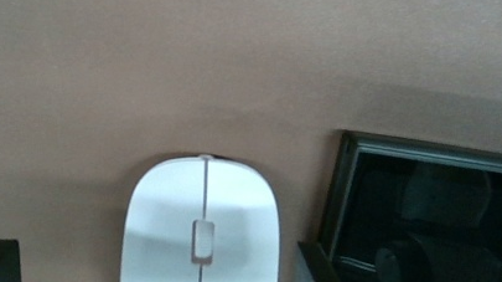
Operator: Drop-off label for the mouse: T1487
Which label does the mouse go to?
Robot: Label T1487
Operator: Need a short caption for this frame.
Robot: A computer mouse and a dark, glossy framed object sit on a brownish surface.
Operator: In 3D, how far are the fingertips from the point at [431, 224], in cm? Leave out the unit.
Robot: 10.1
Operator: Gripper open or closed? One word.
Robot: Open
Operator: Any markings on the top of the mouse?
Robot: A thin dark line runs down the middle, with the scroll wheel set into it.
